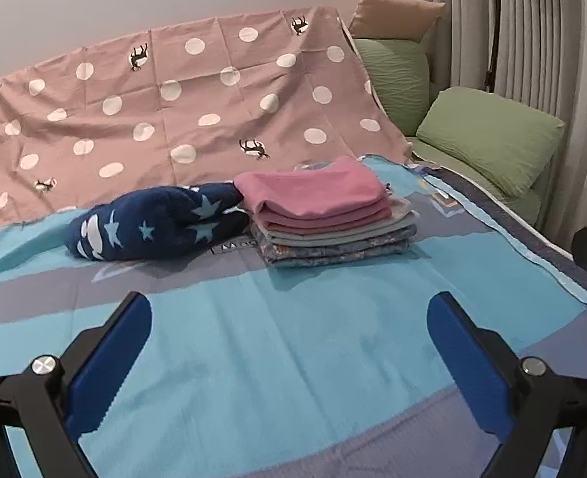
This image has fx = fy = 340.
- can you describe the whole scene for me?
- a gripper is facing a bed with a blue and purplish-grey striped cover, where a neat pile of folded fabric sits next to a bunched-up starry navy cloth. behind it hangs a pink sheet with white dots and little deer. off to the right there are green cushions and some curtains.
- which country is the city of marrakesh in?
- morocco
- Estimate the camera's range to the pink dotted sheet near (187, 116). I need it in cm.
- 96.8 centimetres
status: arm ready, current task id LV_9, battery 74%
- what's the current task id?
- LV_9
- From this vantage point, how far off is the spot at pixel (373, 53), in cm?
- 116.2 centimetres
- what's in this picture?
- a bed with a blue cover, holding a stack of folded cloth and a bundled dark blue piece with stars, seen between two gripper fingers.
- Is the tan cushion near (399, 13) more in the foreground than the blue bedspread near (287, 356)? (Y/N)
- N
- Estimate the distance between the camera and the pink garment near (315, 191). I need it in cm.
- 49.3 centimetres
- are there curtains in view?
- yes, there are curtains on the right side.
